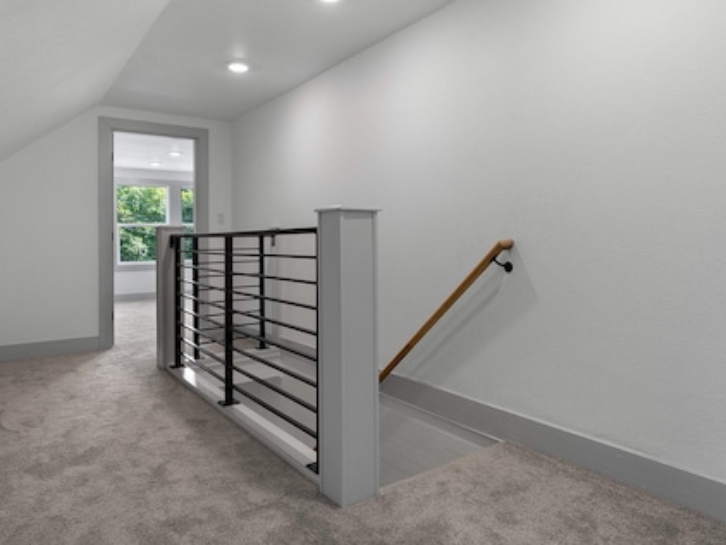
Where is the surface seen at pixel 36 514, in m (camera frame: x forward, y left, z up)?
(1.94, 1.13, -0.84)

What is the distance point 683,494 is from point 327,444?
1316 millimetres

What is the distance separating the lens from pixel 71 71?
280 cm

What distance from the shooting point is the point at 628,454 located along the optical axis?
79.8 inches

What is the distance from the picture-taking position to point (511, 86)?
2492 millimetres

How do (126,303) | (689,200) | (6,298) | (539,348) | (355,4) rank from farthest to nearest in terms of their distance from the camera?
(126,303) → (6,298) → (355,4) → (539,348) → (689,200)

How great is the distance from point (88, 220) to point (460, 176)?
141 inches

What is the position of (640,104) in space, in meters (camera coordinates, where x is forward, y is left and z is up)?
(1.96, -1.09, 0.66)

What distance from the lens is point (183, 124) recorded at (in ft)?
17.5

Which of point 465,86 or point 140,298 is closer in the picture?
point 465,86

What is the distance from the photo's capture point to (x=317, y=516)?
1.86 m

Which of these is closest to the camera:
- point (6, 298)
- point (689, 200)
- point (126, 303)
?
point (689, 200)

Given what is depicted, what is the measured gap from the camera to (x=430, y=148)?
3.03m

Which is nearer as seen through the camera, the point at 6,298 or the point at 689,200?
the point at 689,200

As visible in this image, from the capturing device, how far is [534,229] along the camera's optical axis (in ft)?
7.94

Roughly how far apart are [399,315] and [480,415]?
0.86m

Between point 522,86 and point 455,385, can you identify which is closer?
point 522,86

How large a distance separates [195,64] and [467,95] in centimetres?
213

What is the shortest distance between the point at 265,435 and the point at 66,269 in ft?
10.4

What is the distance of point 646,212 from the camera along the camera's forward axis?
197cm

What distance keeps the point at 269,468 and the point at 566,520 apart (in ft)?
3.96

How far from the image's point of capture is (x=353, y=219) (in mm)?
1920

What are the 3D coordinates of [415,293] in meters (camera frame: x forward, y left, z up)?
(3.20, -0.33, -0.12)
